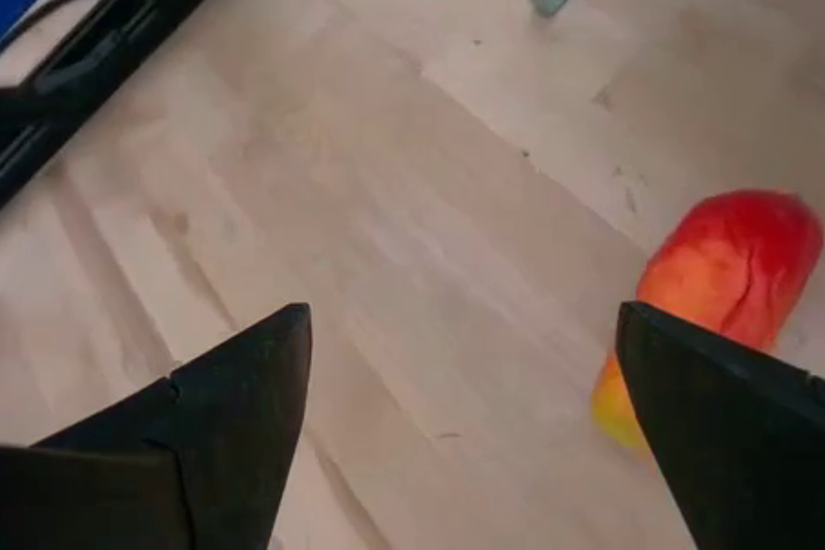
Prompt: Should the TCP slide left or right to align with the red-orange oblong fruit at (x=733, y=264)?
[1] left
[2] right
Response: [2]

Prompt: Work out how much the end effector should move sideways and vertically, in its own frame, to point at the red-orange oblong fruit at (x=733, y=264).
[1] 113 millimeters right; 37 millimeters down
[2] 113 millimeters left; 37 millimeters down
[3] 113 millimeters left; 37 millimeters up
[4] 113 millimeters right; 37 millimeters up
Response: [1]

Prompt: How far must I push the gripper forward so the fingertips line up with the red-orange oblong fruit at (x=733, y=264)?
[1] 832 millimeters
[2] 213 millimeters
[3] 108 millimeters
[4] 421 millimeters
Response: [3]

